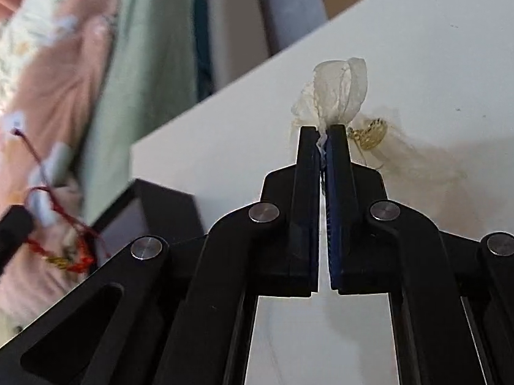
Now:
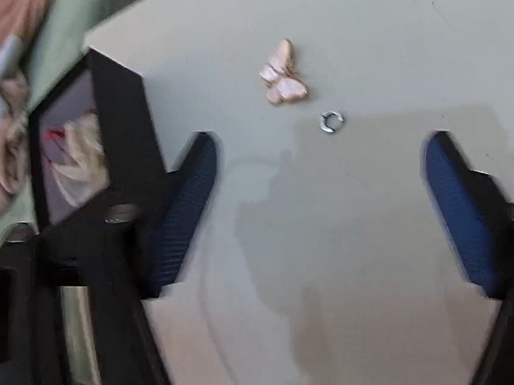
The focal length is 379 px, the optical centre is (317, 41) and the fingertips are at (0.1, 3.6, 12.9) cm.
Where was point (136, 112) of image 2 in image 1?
[189, 228]
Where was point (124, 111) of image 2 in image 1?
[176, 229]
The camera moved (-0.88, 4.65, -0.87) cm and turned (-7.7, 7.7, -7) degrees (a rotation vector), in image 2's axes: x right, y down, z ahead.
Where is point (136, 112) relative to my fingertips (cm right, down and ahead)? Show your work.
In image 1: (189, 228)
Lens distortion: too large to triangulate
Depth ≈ 25.5 cm
Right of the camera ≈ -13.4 cm
Down from the camera ≈ 5.2 cm
From the fingertips = (right, down, depth) − fingertips = (-13.4, 5.2, 25.5) − (0.1, 3.6, 12.9) = (-13.5, 1.6, 12.6) cm
Between the fingers? no
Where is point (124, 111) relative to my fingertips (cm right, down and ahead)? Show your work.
In image 1: (176, 229)
Lens distortion: too large to triangulate
Depth ≈ 24.0 cm
Right of the camera ≈ -13.7 cm
Down from the camera ≈ 5.0 cm
From the fingertips = (right, down, depth) − fingertips = (-13.7, 5.0, 24.0) − (0.1, 3.6, 12.9) = (-13.8, 1.4, 11.1) cm
Between the fingers? no
